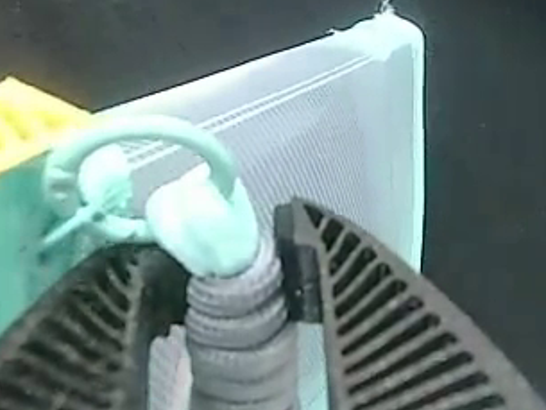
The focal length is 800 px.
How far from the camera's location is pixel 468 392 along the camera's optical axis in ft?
0.32

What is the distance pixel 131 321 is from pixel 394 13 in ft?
1.04

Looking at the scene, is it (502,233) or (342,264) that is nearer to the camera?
(342,264)

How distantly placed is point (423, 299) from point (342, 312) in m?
0.01

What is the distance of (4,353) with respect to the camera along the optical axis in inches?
4.07

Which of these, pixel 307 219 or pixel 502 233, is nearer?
pixel 307 219

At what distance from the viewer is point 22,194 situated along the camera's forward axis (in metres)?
0.13

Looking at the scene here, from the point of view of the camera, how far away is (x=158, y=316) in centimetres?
12.7

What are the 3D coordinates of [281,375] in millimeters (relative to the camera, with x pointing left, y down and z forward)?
(-2, 28, 136)

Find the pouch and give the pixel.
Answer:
[315,119]

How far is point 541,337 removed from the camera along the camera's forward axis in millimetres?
347

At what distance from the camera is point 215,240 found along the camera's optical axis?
125mm

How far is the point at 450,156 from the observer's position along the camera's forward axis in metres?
0.37

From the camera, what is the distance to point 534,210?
0.37m

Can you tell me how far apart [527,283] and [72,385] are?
29.0cm

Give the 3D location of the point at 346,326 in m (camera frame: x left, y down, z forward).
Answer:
(-0.010, 0.016, 0.111)

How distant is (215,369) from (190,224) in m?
0.03
